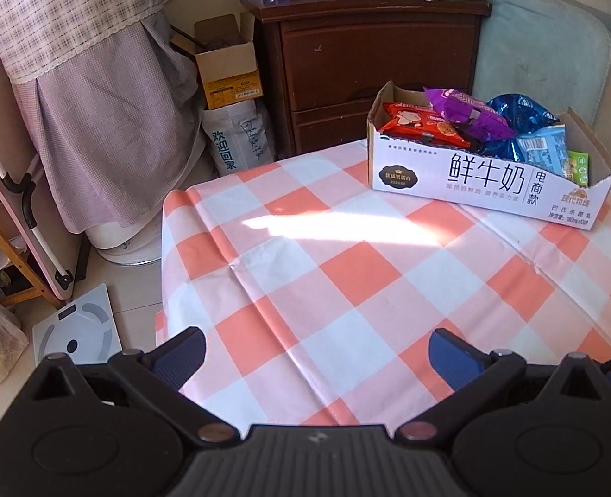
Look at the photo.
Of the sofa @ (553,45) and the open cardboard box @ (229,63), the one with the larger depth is the open cardboard box.
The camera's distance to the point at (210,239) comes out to 36 centimetres.
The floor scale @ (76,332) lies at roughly 64 centimetres from the camera.
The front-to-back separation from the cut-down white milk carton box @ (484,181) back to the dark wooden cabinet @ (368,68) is 28 centimetres.
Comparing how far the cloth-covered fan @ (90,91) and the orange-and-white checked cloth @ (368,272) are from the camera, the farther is the cloth-covered fan.
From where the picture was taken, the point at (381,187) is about 38 centimetres away.
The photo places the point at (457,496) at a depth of 4 centimetres.
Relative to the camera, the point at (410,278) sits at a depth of 30 centimetres.
